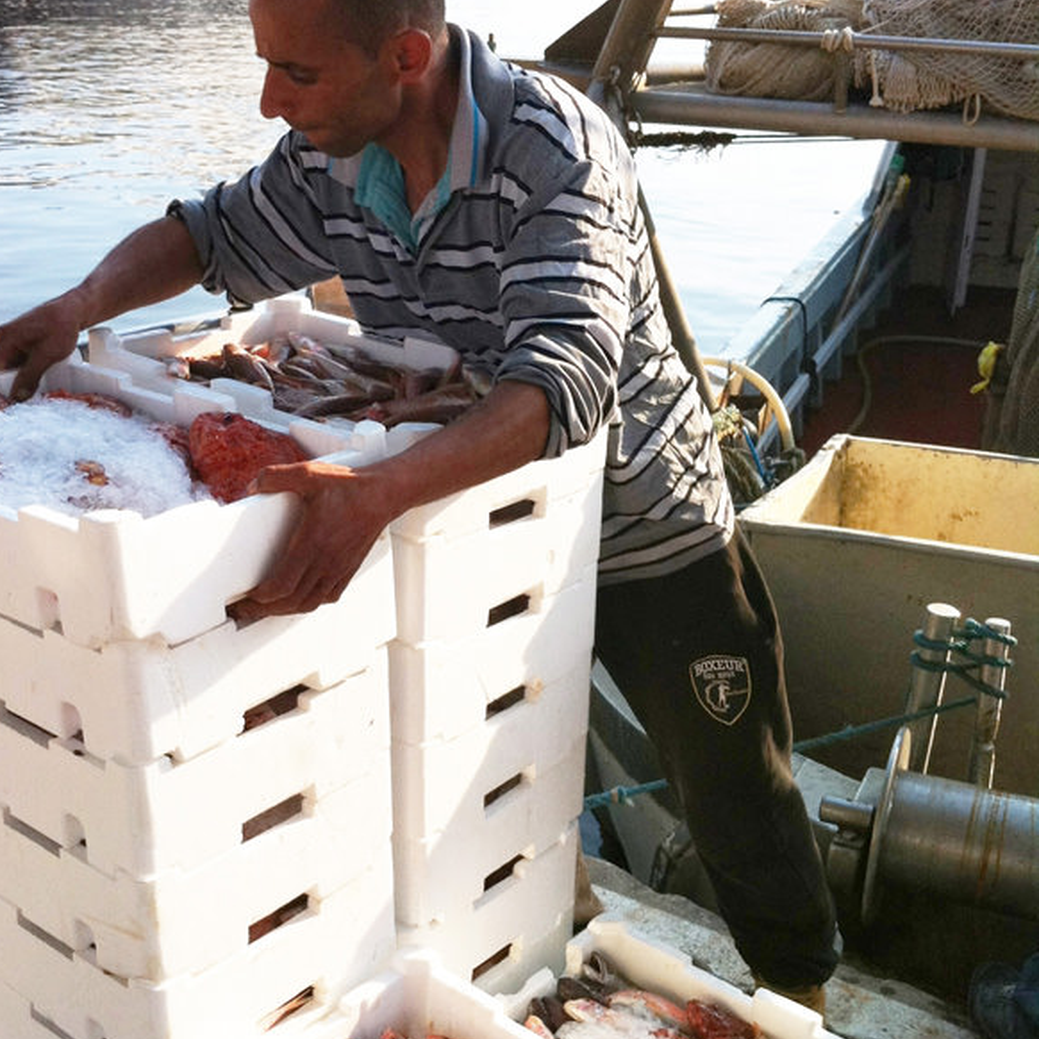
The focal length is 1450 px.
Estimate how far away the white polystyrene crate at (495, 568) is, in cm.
248.8
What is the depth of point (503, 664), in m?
2.568
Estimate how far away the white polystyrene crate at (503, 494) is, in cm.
247.5
